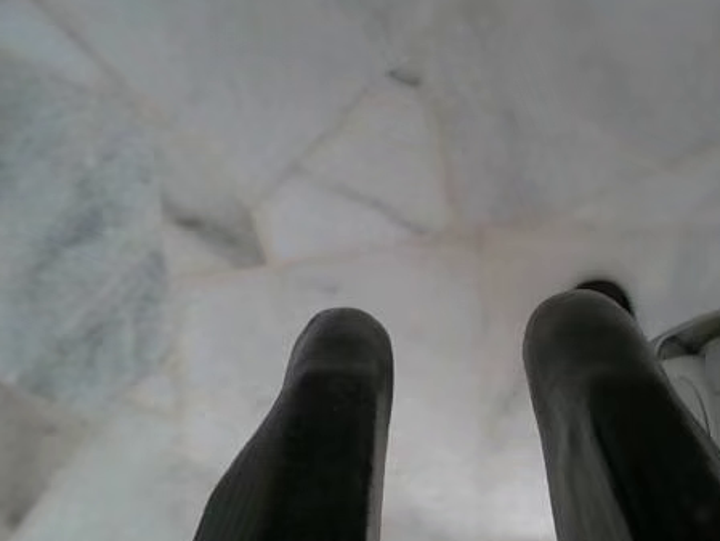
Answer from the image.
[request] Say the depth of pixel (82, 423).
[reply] Estimated at 71.4 cm.
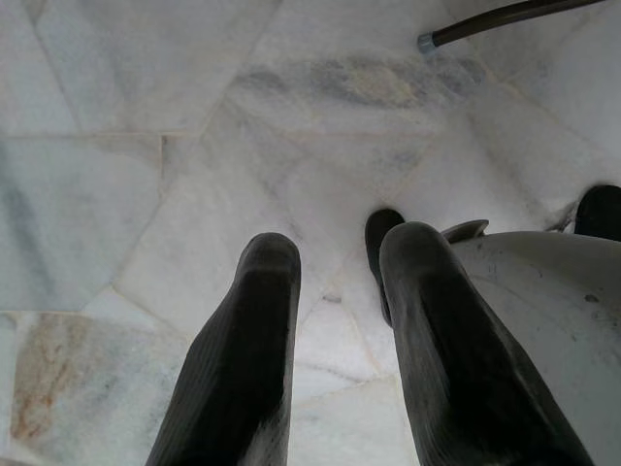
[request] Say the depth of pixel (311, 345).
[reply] Estimated at 67.0 cm.
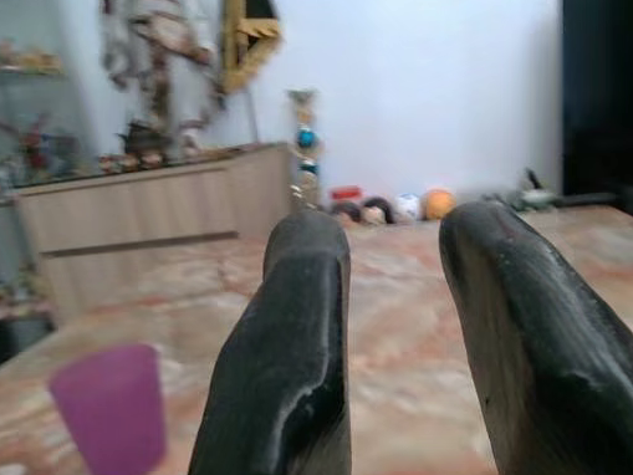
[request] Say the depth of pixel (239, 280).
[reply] Estimated at 81.8 cm.
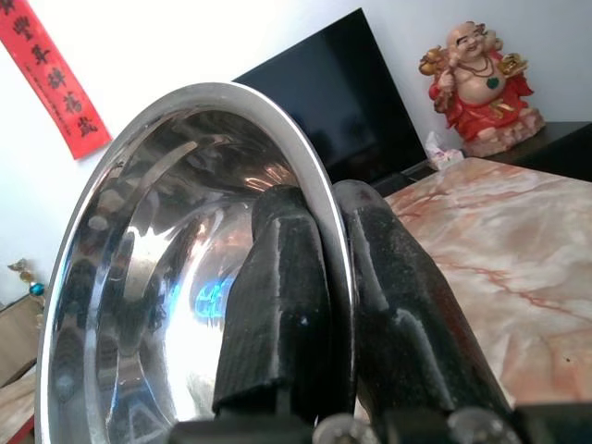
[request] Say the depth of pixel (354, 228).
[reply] Estimated at 6.9 cm.
